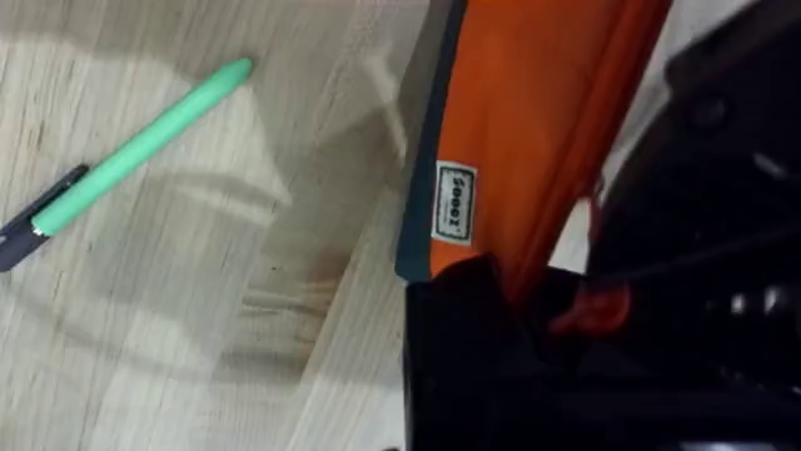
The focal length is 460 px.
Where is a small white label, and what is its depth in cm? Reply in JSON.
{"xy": [456, 199], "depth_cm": 19.5}
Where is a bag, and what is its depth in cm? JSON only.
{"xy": [538, 125], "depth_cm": 16.7}
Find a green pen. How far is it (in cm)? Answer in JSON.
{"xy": [138, 148], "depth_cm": 19.6}
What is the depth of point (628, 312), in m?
0.14
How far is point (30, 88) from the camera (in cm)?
18.4
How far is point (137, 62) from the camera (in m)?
0.19
